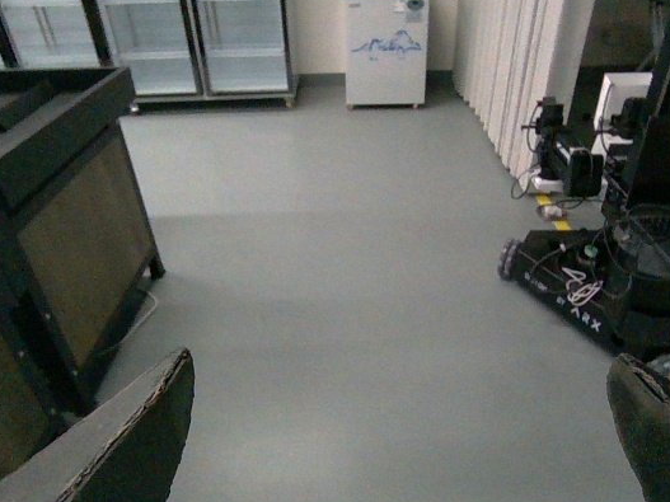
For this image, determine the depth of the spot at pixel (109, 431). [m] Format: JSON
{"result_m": 0.08}
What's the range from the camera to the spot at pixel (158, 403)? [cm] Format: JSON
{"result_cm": 8}
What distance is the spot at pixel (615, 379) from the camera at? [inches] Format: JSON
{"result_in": 4}
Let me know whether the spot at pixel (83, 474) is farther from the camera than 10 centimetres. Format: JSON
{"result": false}
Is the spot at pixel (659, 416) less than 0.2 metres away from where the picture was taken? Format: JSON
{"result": true}
